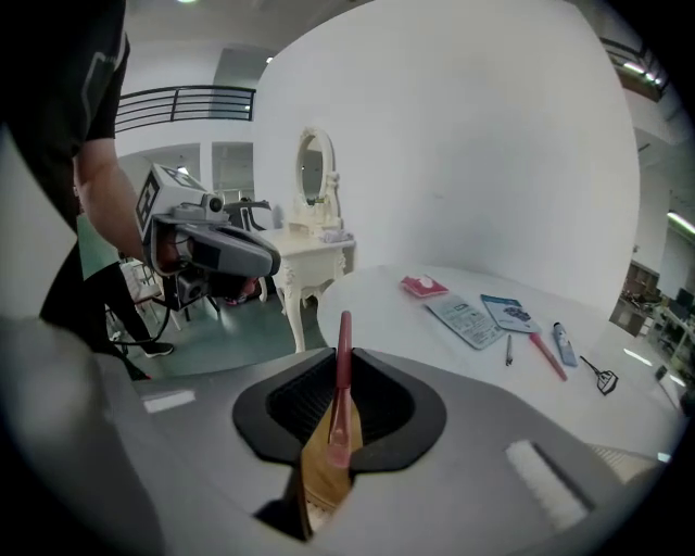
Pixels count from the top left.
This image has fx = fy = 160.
Q: Along the viewing direction, how far away is the slim pink stick @ (343, 374)? Tell me briefly.
A: About 9.5 centimetres from the camera.
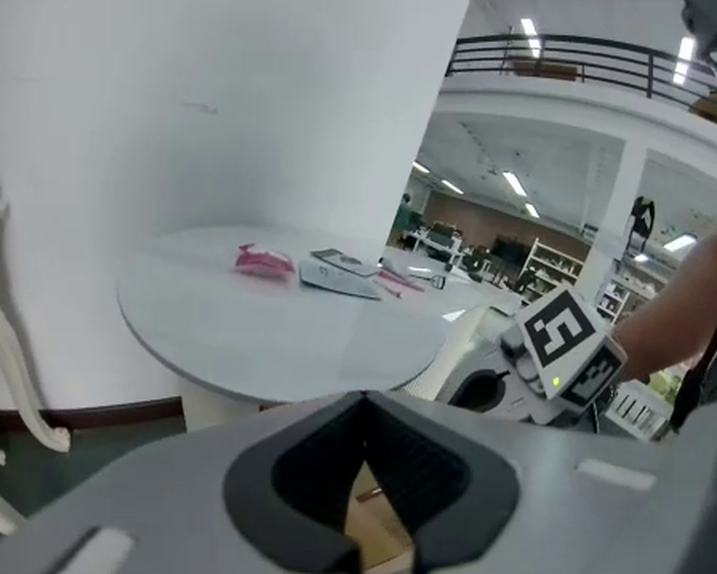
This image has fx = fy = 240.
Q: Along the viewing direction, how far away is pixel (423, 128)? Tell me briefly.
A: About 89.0 centimetres from the camera.
